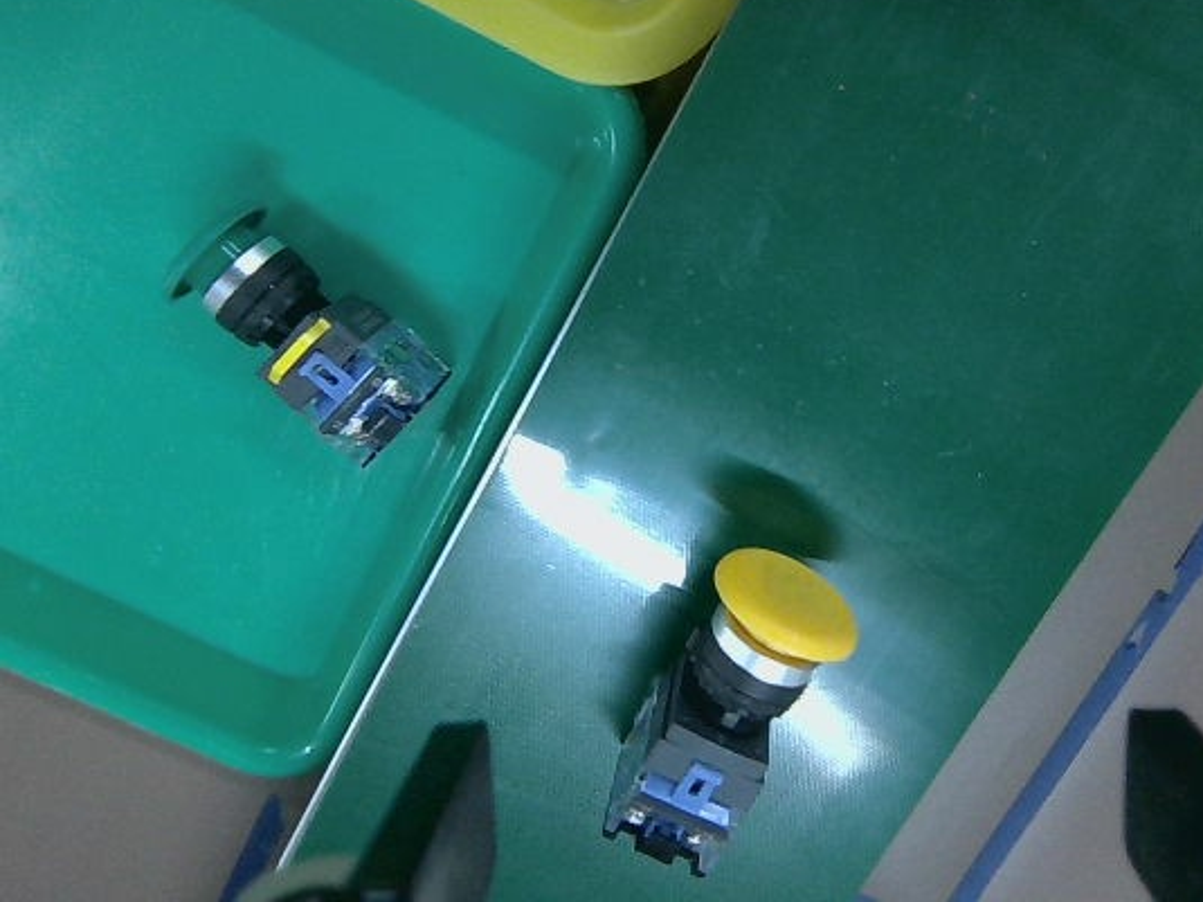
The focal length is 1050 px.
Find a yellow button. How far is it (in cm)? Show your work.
Position in the image: (781, 599)
Endpoints: (731, 553), (838, 659)
Size in pixels = √((838 - 731)² + (659 - 553)²) = 151 px
Physical size ≈ 3.7 cm
Depth = focal length · physical size / size in pixels = 1050 · 3.7 / 151 = 25.7 cm
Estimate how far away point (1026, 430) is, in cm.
26.9
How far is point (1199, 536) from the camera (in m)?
0.357
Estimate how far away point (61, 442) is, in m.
0.335
